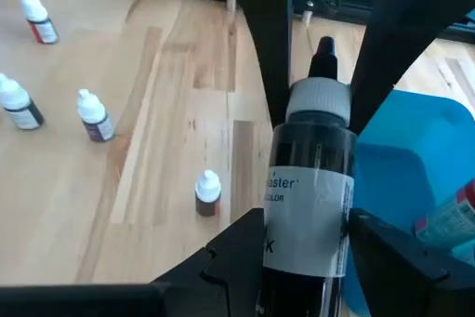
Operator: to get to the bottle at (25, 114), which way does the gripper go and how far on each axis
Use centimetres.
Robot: 21 to the left / 1 up / 14 forward
